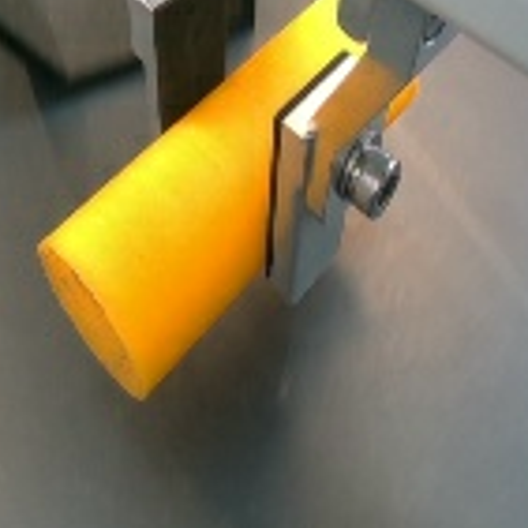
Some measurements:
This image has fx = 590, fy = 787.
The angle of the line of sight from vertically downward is 43°.
